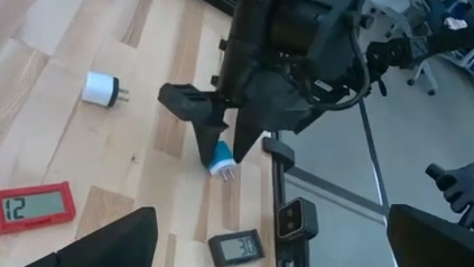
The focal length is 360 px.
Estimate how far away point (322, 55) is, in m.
0.327
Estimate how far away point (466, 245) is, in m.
0.077
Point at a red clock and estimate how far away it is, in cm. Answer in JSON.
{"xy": [29, 206], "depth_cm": 31.6}
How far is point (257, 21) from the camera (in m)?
0.358
